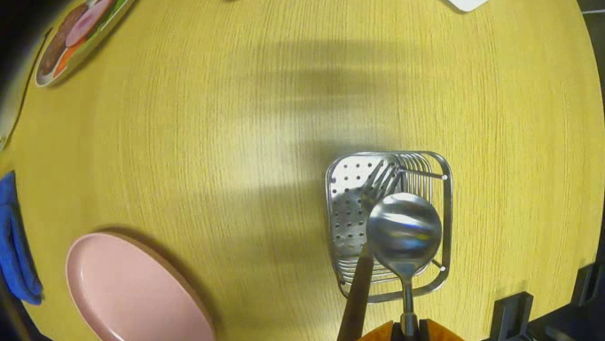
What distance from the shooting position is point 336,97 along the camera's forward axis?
27.0 centimetres

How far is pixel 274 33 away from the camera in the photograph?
271 millimetres

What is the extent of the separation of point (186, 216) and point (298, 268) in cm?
12.6

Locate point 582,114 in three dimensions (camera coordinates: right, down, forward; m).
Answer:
(0.392, -0.123, 0.277)

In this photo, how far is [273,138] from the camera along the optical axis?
0.27 m

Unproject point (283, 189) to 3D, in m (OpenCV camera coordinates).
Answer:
(-0.018, 0.019, 0.270)

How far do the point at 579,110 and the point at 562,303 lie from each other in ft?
1.25

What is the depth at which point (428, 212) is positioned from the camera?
126mm

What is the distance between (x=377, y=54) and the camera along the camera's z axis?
27.0 centimetres

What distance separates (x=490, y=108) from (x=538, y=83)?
0.10 metres

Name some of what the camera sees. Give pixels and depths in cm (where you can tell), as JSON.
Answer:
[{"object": "pink plate", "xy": [136, 302]}, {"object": "spoon", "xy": [404, 234], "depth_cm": 12.5}, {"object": "wooden worktop", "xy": [282, 102], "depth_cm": 27.0}, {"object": "fork", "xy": [376, 186], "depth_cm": 24.9}, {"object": "wire cutlery holder", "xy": [445, 174]}, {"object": "blue cloth", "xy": [11, 241]}]

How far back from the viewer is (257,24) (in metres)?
0.27

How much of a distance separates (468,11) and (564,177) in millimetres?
294

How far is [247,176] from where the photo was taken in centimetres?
27.0

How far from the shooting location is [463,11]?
0.27 m
